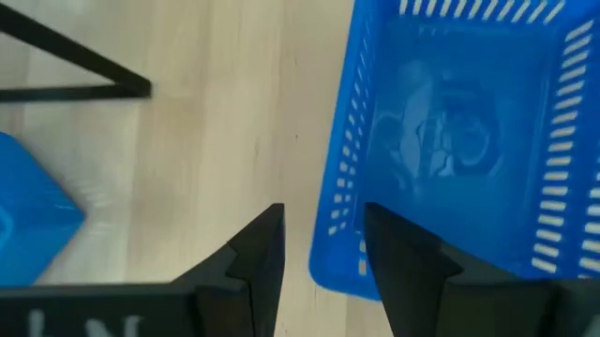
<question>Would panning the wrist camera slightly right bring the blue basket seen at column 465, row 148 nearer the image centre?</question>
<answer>Yes.</answer>
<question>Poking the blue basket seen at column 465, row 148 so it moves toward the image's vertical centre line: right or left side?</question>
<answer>Right.</answer>
